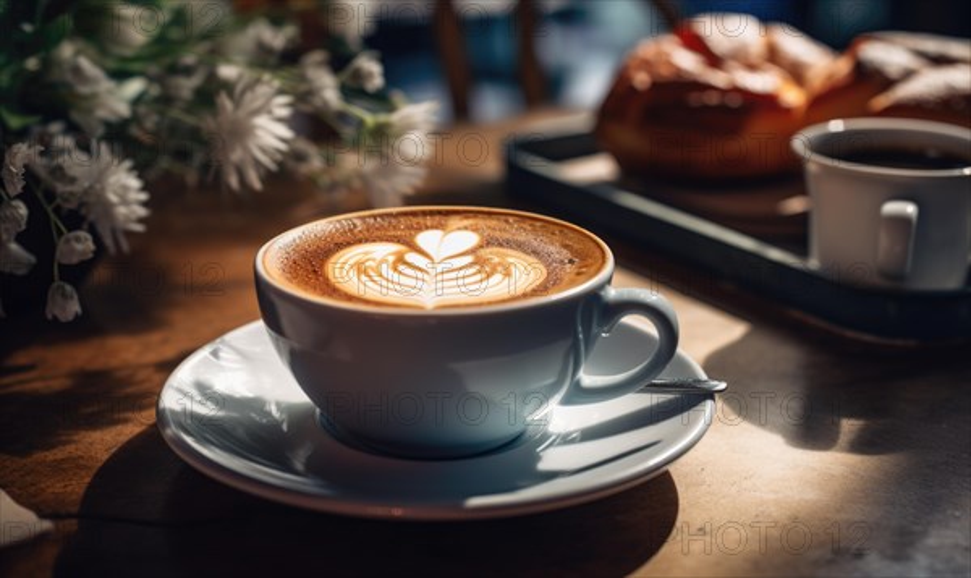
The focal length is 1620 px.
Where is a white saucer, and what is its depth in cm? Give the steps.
Location: (337, 476)
Edge pixels: (162, 433), (686, 447)
Size in pixels = √((686 - 162)² + (447 - 433)²) = 524 px
Physical size ≈ 14.7 cm
Depth = focal length × physical size / size in pixels = 1620 × 14.7 / 524 = 45.4 cm
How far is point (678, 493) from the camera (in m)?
0.458
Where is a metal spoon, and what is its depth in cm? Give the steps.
Location: (685, 386)
Edge pixels: (641, 389), (727, 386)
Size in pixels = √((727 - 641)² + (389 - 386)²) = 86 px
Physical size ≈ 2.5 cm
Depth = focal length × physical size / size in pixels = 1620 × 2.5 / 86 = 47.1 cm
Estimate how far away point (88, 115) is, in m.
0.611
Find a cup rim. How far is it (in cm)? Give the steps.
Location: (444, 311)
Edge pixels: (256, 269), (612, 269)
Size in pixels = 612 - 256 = 356 px
Physical size ≈ 10.0 cm
Depth = focal length × physical size / size in pixels = 1620 × 10.0 / 356 = 45.5 cm
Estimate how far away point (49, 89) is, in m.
0.609
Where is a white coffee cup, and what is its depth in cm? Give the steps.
Location: (453, 353)
Edge pixels: (279, 353), (674, 350)
Size in pixels = √((674 - 279)² + (353 - 350)²) = 395 px
Physical size ≈ 10.9 cm
Depth = focal length × physical size / size in pixels = 1620 × 10.9 / 395 = 44.7 cm
